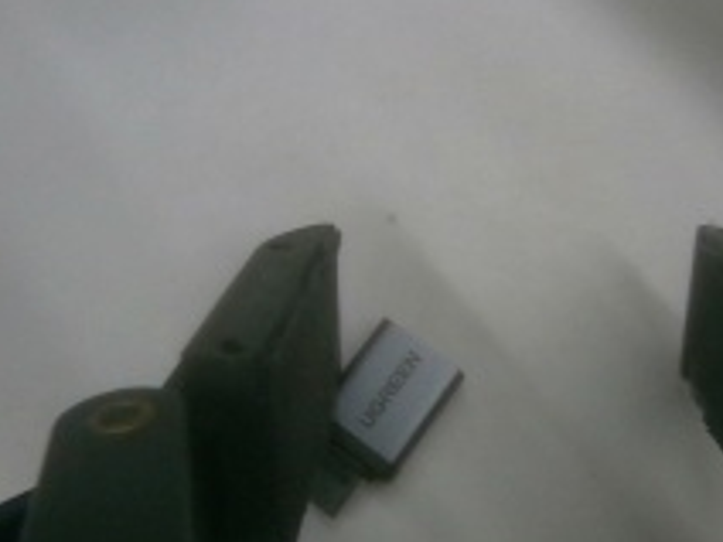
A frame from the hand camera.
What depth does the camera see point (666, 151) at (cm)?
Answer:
It's about 11.8 cm away.
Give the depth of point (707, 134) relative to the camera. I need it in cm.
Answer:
Roughly 11.8 cm from the viewpoint.
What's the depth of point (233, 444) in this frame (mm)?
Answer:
It's 67 mm away.
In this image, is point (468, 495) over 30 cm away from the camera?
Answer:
No
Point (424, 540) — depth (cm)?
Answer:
I'd say 10.5 cm.
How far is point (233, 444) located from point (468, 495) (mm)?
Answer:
Just about 50 mm.
